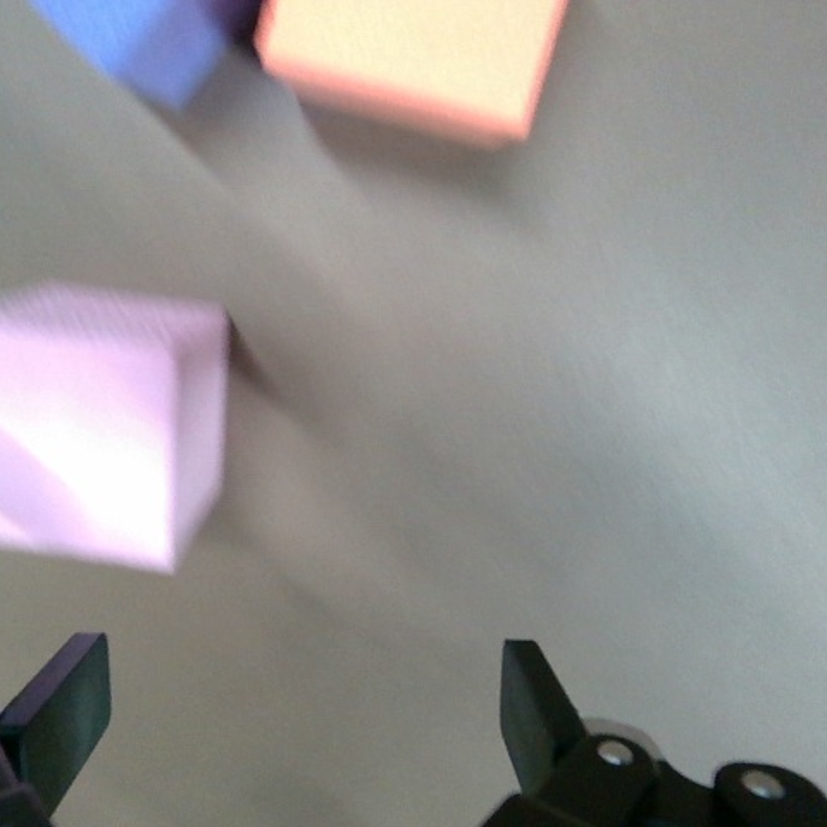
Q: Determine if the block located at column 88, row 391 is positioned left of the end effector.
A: Yep
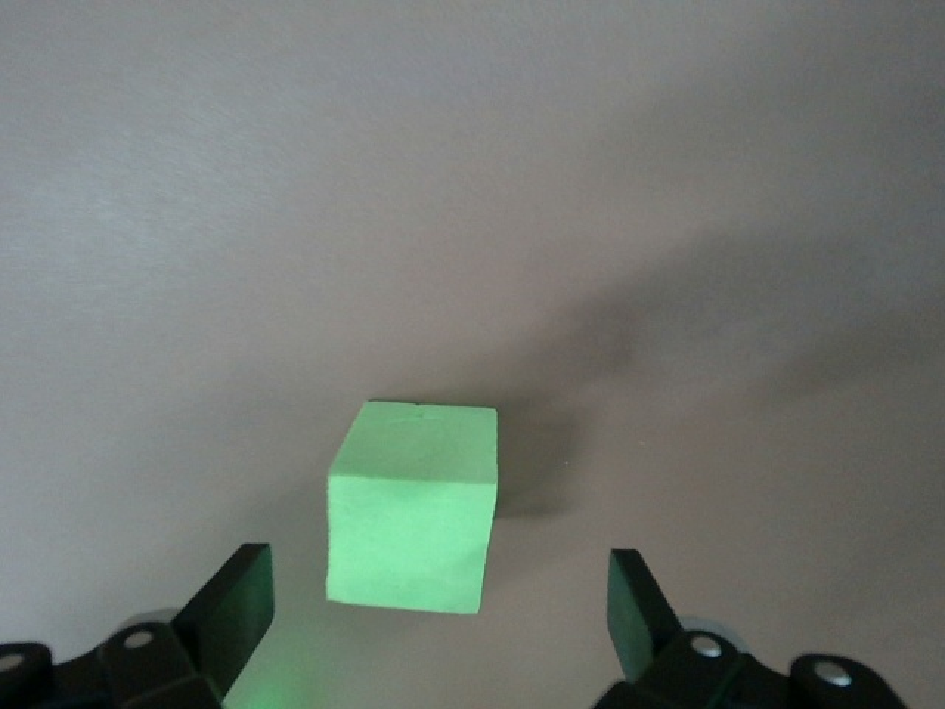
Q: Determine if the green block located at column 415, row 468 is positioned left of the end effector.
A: Yep
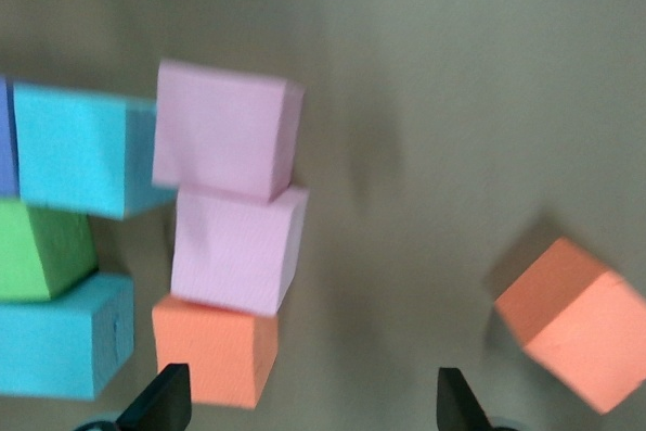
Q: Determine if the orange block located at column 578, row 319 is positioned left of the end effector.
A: Nope
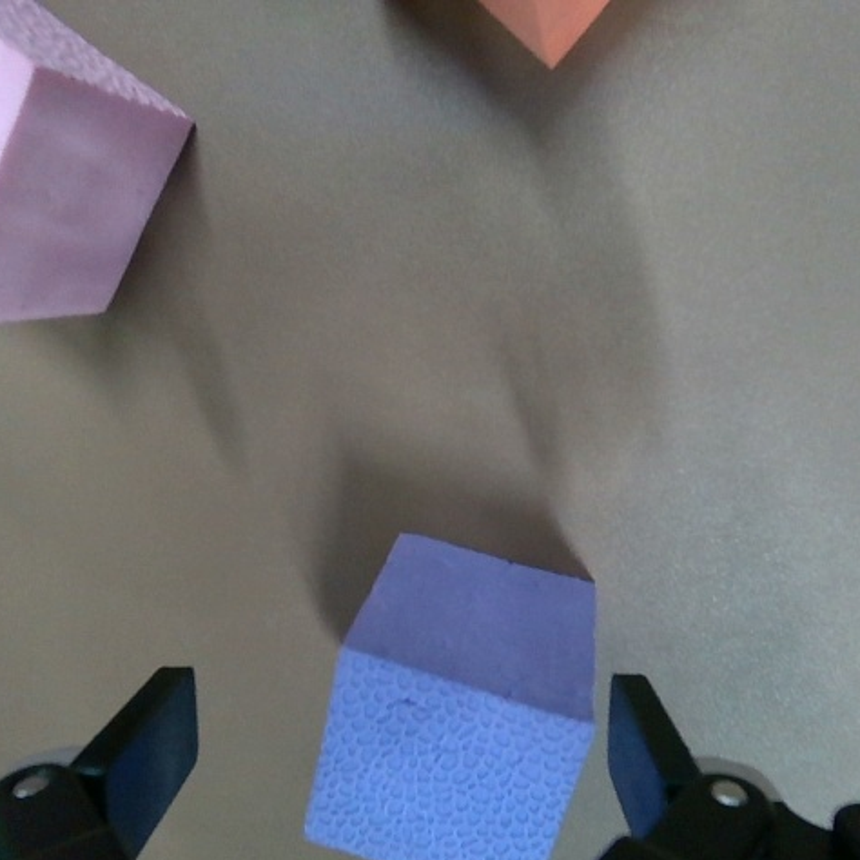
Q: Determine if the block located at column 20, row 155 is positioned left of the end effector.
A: Yep
